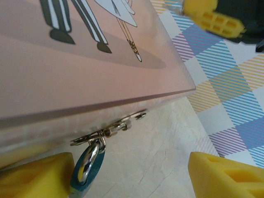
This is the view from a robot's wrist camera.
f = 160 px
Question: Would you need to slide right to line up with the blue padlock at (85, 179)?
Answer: No.

